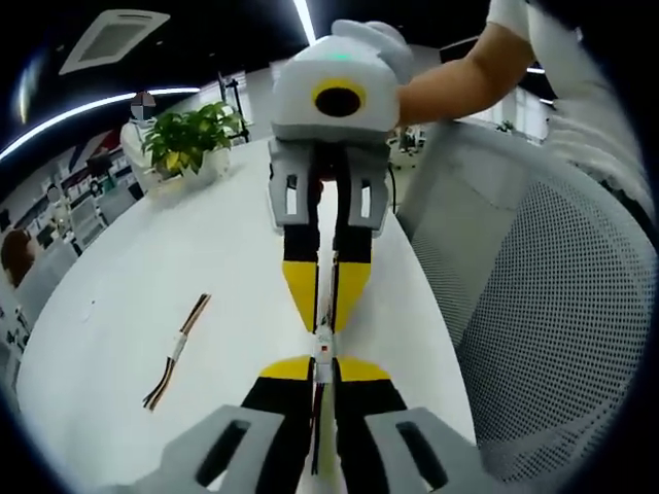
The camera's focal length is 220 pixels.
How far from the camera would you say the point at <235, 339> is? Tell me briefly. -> Around 19.0cm.
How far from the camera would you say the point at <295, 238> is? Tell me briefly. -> Around 13.1cm.
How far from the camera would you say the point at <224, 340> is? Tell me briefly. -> Around 18.9cm.
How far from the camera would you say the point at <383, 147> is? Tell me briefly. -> Around 13.7cm.
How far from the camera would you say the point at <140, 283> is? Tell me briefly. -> Around 27.6cm.
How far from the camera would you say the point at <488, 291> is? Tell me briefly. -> Around 17.0cm.
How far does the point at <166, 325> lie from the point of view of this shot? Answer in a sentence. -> Its depth is about 20.4cm.
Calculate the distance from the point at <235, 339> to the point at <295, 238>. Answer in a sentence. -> I get 13.1cm.
